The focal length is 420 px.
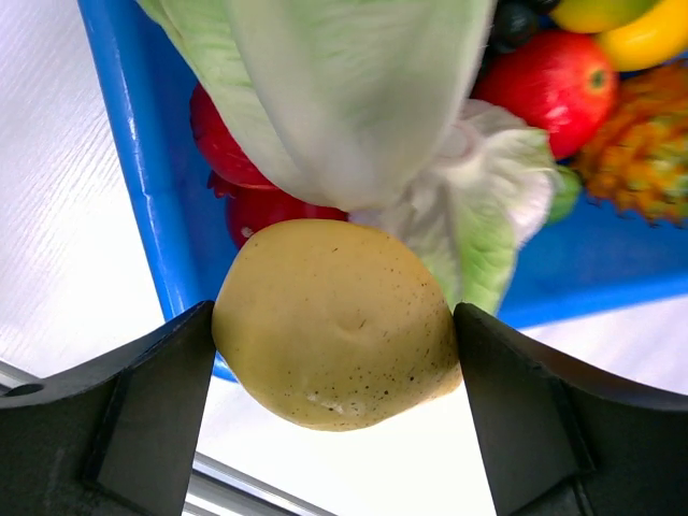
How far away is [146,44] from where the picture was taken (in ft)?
0.500

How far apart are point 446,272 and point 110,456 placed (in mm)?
152

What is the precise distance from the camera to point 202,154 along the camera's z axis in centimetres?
19.6

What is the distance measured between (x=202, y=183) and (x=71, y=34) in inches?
5.37

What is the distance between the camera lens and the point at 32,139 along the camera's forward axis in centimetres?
25.6

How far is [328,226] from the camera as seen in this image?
14.2cm

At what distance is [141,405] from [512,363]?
85 mm

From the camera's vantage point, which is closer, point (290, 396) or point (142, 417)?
point (142, 417)

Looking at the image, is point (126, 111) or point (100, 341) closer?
point (126, 111)

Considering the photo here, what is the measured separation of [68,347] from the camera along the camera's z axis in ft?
0.999

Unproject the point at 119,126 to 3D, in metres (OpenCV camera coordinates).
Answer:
(-0.084, -0.051, 0.155)

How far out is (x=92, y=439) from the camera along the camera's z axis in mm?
73

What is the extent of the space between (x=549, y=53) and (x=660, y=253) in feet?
0.473

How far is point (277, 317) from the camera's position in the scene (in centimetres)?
12.1

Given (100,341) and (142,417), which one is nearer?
(142,417)

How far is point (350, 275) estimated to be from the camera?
0.415 ft

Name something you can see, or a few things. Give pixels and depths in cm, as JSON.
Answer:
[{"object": "red fruit", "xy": [549, 81], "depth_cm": 23.4}, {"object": "blue bin", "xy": [162, 216], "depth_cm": 16.8}, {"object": "pineapple", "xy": [645, 149], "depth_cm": 25.1}]

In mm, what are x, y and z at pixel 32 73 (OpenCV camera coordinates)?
(-185, -111, 245)
